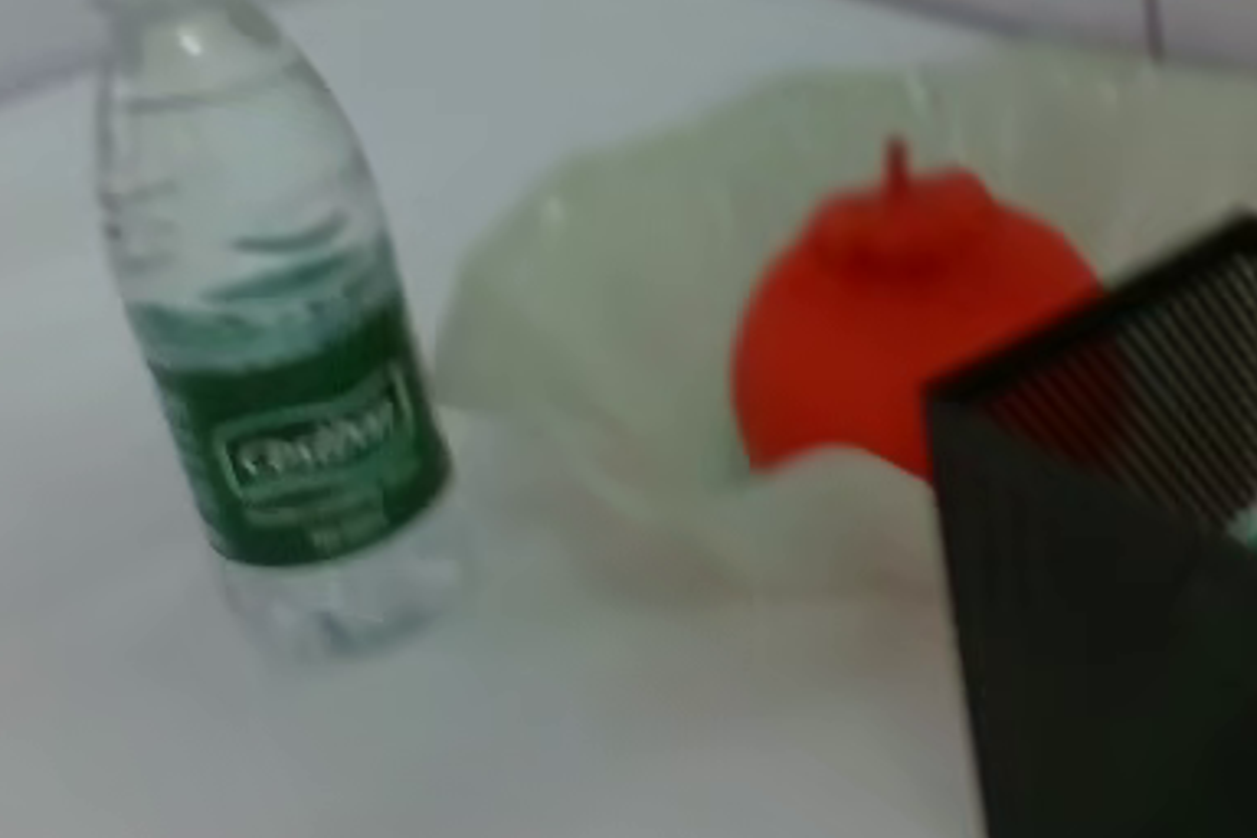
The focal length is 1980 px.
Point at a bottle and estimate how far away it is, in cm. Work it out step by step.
Location: (270, 332)
Edge pixels: (126, 310), (387, 223)
Apparent size = √((387 - 126)² + (310 - 223)²) = 275 px
Real size ≈ 5.9 cm
Depth = focal length × real size / apparent size = 1980 × 5.9 / 275 = 42.5 cm
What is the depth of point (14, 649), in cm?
49.1
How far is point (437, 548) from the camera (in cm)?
45.6
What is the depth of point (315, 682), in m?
0.453
